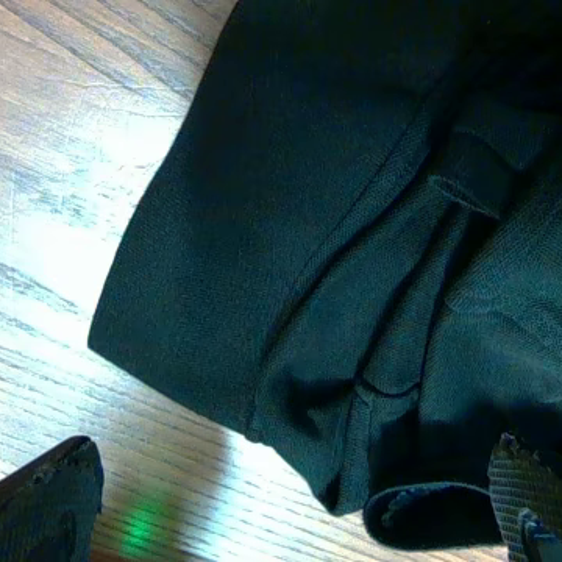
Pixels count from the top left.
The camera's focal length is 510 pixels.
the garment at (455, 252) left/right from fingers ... Right 4.7 cm.
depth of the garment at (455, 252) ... 14.8 cm.
